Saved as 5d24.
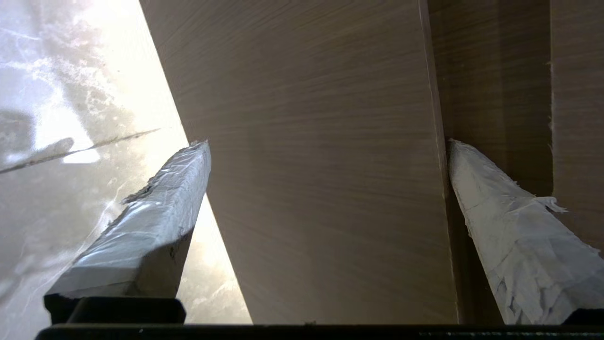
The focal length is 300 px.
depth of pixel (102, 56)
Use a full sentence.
Relative to the camera, pixel (102, 56) sits at a depth of 43.1 cm.

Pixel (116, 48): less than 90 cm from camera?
Yes.

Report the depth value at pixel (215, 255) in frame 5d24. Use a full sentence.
Pixel (215, 255) in frame 5d24 appears at a camera distance of 55.0 cm.

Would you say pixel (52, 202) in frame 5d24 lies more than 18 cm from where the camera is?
Yes.

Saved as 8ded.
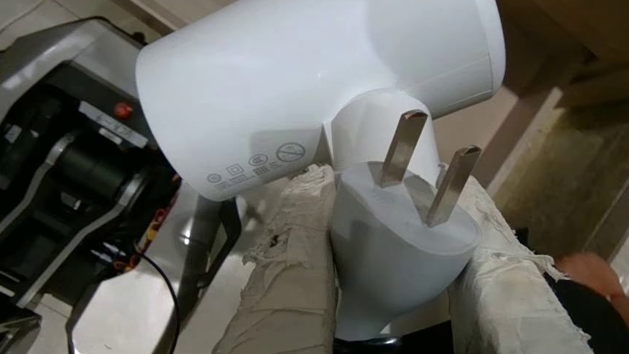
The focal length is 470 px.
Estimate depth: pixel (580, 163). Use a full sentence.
By my estimate, pixel (580, 163) is 80.9 cm from the camera.

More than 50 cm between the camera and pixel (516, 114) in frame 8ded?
Yes.

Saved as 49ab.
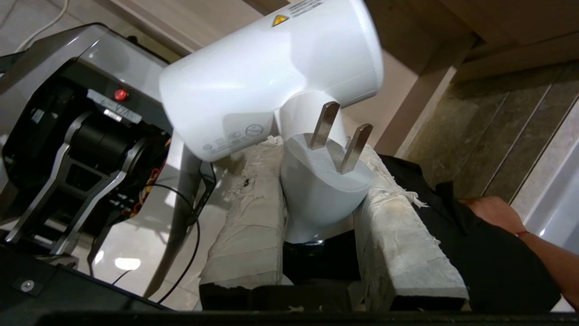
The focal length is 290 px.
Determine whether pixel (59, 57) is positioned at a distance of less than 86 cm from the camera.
Yes.

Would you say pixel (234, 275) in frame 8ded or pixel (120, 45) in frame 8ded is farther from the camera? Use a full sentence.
Of pixel (234, 275) in frame 8ded and pixel (120, 45) in frame 8ded, the camera is farther from pixel (234, 275) in frame 8ded.

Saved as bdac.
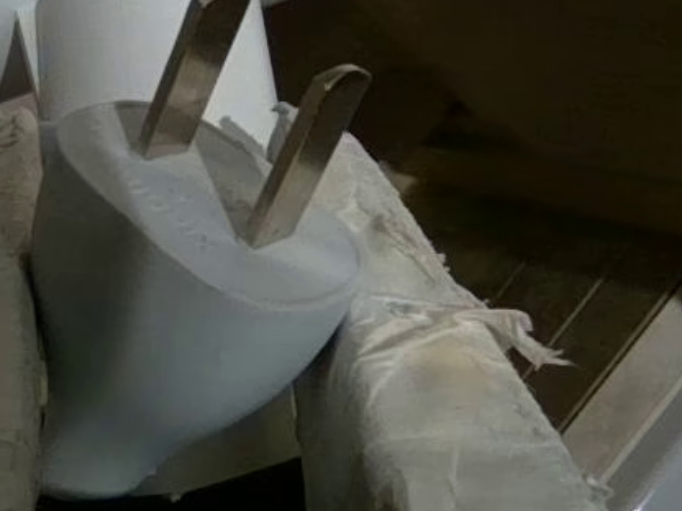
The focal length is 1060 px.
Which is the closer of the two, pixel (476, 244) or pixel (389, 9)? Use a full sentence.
Weighing pixel (476, 244) against pixel (389, 9) for camera distance, the nearer is pixel (389, 9).

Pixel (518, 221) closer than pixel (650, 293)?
No.

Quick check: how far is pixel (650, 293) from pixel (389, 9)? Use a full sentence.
The 3D distance between pixel (650, 293) and pixel (389, 9) comes to 25.0 cm.

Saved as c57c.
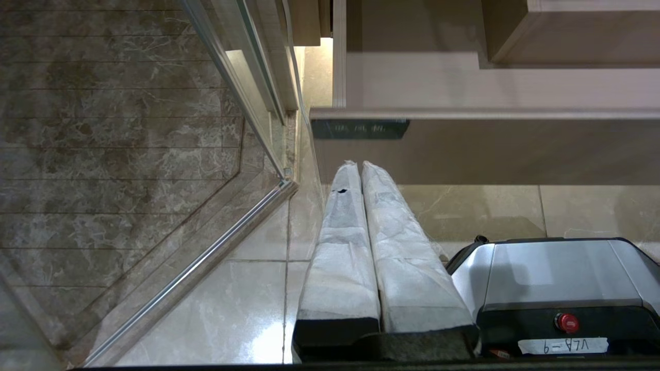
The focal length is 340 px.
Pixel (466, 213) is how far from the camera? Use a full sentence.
Pixel (466, 213) has a depth from the camera of 64.8 cm.

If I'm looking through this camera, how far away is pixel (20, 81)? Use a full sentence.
From where the picture was taken, pixel (20, 81) is about 71.6 cm away.

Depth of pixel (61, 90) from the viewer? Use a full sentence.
The z-distance from the camera to pixel (61, 90) is 71.5 cm.

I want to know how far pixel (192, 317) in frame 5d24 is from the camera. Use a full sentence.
The distance between the camera and pixel (192, 317) in frame 5d24 comes out to 53.6 cm.

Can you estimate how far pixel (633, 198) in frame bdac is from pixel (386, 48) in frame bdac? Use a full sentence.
The actual distance between pixel (386, 48) in frame bdac and pixel (633, 198) in frame bdac is close to 21.0 cm.

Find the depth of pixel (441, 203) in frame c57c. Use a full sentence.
By my estimate, pixel (441, 203) in frame c57c is 65.4 cm from the camera.

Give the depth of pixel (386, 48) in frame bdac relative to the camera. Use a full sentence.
Along the camera's viewing axis, pixel (386, 48) in frame bdac is 83.7 cm out.

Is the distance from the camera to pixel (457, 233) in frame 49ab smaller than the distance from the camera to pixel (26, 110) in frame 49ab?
Yes.

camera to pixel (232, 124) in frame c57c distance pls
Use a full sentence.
The camera depth at pixel (232, 124) in frame c57c is 71.7 cm.

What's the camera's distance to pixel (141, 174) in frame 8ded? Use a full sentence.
Measured from the camera, pixel (141, 174) in frame 8ded is 90.1 cm away.

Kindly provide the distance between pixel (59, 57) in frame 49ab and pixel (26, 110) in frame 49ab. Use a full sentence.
The segment joining pixel (59, 57) in frame 49ab and pixel (26, 110) in frame 49ab has a length of 13.7 cm.

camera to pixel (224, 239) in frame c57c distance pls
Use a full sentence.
The z-distance from the camera to pixel (224, 239) in frame c57c is 63.6 cm.

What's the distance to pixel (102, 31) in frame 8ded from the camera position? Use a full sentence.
Looking through the camera, pixel (102, 31) in frame 8ded is about 84.8 cm away.

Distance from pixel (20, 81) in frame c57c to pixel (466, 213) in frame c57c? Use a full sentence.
Measured point to point, pixel (466, 213) in frame c57c and pixel (20, 81) in frame c57c are 96.7 cm apart.

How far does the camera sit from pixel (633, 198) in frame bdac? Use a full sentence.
From where the picture was taken, pixel (633, 198) in frame bdac is about 75.5 cm away.

